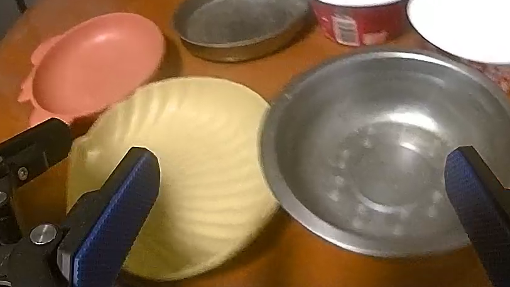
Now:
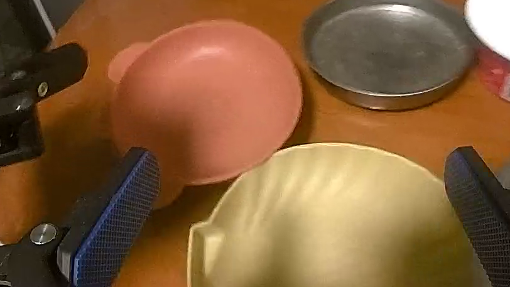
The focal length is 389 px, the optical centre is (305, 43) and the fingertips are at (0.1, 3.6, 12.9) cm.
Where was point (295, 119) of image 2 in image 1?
[155, 67]
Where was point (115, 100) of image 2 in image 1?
[33, 76]
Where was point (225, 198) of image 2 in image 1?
[100, 121]
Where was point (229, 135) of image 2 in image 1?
[111, 90]
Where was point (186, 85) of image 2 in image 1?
[85, 61]
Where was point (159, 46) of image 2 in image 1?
[68, 37]
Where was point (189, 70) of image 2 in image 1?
[88, 50]
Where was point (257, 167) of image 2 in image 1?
[125, 100]
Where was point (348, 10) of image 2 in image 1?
out of view
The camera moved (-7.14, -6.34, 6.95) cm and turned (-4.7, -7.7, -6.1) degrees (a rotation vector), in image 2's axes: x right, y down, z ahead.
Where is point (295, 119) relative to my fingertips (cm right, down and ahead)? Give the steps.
Match in image 1: (155, 67)
Lens distortion: small
With the camera's turn undone = (155, 67) rotated by (4.7, 7.7, 6.1) degrees = (212, 22)
Parallax in y = 22 - 119 = -97 px
Pixels from centre = 22 - 43 = -21 px
Depth = (focal length * move down - pixels from centre * move ahead) / parallax = (389 * (-6.34) - (-21) * 6.95) / (-97) = (-2466.26 - (-145.95)) / (-97) = -2320.31 / (-97) = 23.9 cm
Right of the camera = (x - centre x) * depth / focal length = (295 - 305) * 23.9 / 389 = -0.6 cm
Down from the camera = (y - centre y) * depth / focal length = (119 - 43) * 23.9 / 389 = 4.7 cm
From the fingertips = (right, down, depth) - fingertips = (-0.6, 4.7, 23.9) - (0.1, 3.6, 12.9) = (-0.7, 1.1, 11.0) cm
If I closed now, would that point be between the fingertips? no
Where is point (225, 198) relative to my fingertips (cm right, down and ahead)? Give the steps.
Match in image 1: (100, 121)
Lens distortion: noticeable, but triangulation still works here
With the camera's turn undone = (100, 121) rotated by (4.7, 7.7, 6.1) degrees = (160, 67)
Parallax in y = 67 - 198 = -131 px
Pixels from centre = 67 - 43 = 24 px
Depth = (focal length * move down - pixels from centre * move ahead) / parallax = (389 * (-6.34) - 24 * 6.95) / (-131) = (-2466.26 - 166.8) / (-131) = -2633.06 / (-131) = 20.1 cm
Right of the camera ≈ -4.5 cm
Down from the camera ≈ 8.6 cm
From the fingertips = (right, down, depth) - fingertips = (-4.5, 8.6, 20.1) - (0.1, 3.6, 12.9) = (-4.6, 5.0, 7.2) cm
If I closed now, would that point be between the fingertips? no
